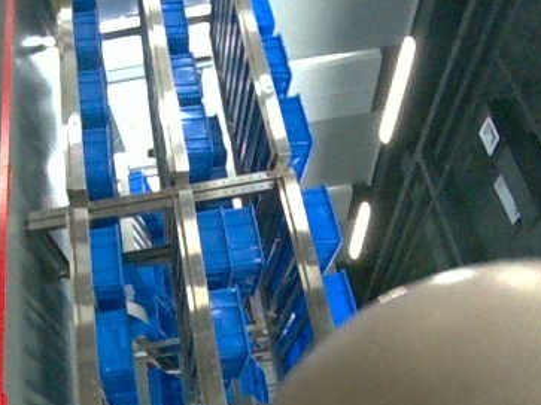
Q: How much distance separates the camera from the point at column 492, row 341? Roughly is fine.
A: 8 cm
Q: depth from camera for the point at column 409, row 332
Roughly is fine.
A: 8 cm
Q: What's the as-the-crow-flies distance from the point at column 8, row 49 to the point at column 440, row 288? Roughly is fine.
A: 78 cm
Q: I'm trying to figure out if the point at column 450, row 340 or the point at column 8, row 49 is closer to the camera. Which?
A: the point at column 450, row 340
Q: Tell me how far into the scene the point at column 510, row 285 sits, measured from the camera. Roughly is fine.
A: 8 cm
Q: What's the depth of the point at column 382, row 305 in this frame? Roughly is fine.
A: 9 cm
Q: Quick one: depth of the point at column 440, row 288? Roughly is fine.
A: 9 cm
